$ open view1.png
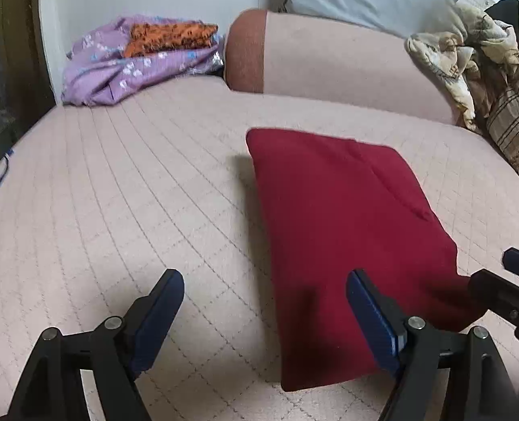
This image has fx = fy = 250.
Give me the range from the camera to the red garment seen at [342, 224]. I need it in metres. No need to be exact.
Roughly 0.18 m.

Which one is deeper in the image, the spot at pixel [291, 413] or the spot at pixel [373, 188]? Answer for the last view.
The spot at pixel [373, 188].

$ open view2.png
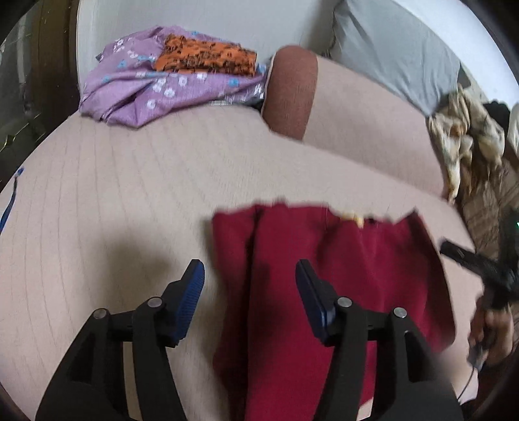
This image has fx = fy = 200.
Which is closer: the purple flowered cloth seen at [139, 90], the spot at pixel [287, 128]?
The purple flowered cloth seen at [139, 90].

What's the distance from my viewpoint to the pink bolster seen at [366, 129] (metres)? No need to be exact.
Roughly 0.40 m.

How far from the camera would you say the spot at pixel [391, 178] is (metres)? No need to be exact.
Roughly 0.44 m.

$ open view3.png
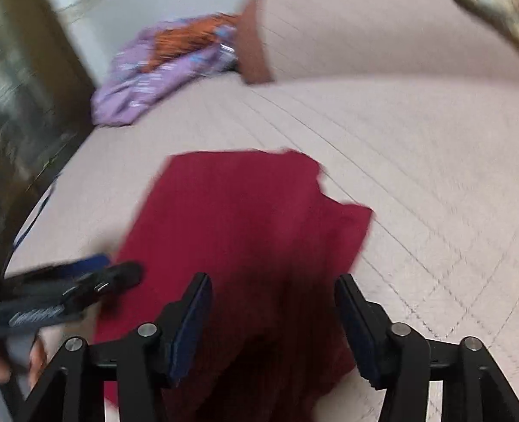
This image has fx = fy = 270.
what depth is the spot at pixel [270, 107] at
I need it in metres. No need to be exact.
Roughly 0.43 m.

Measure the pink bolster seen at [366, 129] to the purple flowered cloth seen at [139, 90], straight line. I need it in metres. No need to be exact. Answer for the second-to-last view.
Roughly 0.52 m.

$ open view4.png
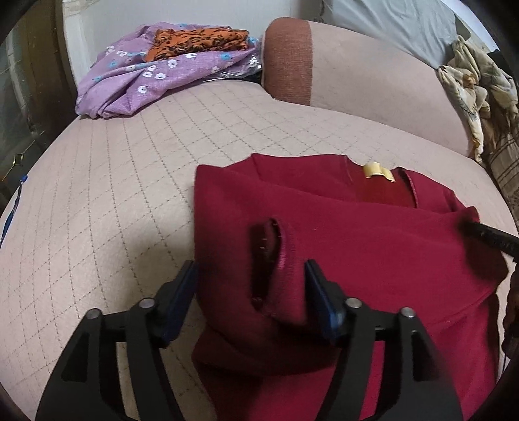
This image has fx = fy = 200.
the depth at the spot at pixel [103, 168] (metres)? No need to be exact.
Roughly 0.21 m.

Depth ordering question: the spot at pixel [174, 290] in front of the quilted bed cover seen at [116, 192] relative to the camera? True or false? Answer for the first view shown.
True.

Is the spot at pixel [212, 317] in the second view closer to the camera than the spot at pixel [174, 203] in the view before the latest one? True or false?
True.

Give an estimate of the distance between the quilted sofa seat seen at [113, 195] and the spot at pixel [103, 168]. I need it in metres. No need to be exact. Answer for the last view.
Roughly 0.07 m.

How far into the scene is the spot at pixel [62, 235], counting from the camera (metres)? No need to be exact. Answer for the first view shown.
Roughly 0.22 m.

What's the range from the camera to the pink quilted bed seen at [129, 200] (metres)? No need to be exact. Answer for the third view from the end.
Roughly 0.22 m.

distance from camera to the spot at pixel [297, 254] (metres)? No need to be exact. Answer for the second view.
Roughly 0.18 m.

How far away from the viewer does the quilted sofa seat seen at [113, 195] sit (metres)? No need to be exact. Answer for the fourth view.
Roughly 0.18 m.

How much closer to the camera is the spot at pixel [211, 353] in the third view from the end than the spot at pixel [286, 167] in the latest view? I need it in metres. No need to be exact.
0.04 m.

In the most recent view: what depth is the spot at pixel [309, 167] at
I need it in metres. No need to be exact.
Roughly 0.19 m.

